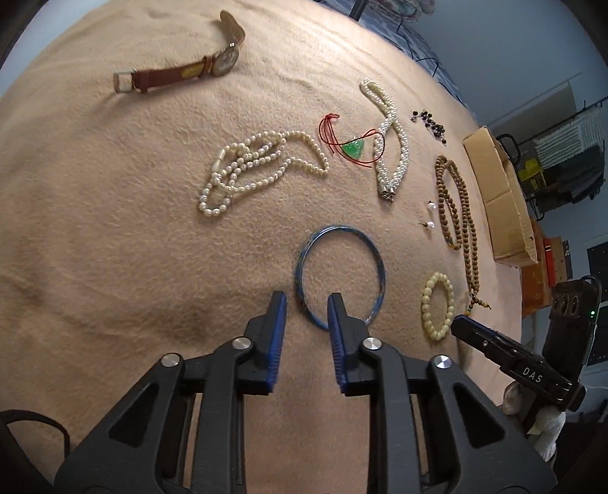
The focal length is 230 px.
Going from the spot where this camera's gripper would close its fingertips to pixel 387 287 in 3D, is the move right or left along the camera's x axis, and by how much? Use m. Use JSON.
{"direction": "right", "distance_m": 0.061}

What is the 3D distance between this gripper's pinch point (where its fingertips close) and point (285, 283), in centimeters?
1.5

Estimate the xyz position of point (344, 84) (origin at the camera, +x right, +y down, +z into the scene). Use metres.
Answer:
(0.043, -0.170, 0.215)

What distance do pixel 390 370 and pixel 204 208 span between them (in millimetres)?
114

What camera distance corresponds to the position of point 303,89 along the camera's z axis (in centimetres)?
18.2

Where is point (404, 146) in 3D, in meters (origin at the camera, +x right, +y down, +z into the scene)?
(0.107, -0.100, 0.221)

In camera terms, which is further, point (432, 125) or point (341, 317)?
point (432, 125)

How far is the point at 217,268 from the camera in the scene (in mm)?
116

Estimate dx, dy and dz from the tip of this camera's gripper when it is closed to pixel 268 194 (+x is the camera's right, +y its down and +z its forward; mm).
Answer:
(-22, -62, 9)

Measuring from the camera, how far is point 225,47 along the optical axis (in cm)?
15.6

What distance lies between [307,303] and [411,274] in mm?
99

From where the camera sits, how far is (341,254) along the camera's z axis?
15.3 centimetres

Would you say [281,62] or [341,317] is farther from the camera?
[281,62]

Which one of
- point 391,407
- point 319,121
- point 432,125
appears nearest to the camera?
point 391,407

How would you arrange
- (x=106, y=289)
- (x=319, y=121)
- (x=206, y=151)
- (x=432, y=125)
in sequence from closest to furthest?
(x=106, y=289) < (x=206, y=151) < (x=319, y=121) < (x=432, y=125)

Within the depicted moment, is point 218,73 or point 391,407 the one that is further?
point 218,73

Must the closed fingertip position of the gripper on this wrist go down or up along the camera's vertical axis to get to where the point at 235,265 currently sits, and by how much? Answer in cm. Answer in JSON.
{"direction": "up", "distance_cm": 2.1}

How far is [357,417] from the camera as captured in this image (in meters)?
0.128

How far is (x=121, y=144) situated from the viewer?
0.331 feet

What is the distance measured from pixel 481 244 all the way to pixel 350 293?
0.855ft

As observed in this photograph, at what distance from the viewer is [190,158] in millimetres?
121

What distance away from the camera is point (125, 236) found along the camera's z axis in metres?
0.095

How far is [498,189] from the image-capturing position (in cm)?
28.8

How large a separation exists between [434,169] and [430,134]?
7.5cm

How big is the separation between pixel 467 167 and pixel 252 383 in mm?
437

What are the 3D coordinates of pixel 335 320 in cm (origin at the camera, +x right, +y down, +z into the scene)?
(1.3, 3.3, 9.3)

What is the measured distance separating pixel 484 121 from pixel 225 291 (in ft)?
8.095
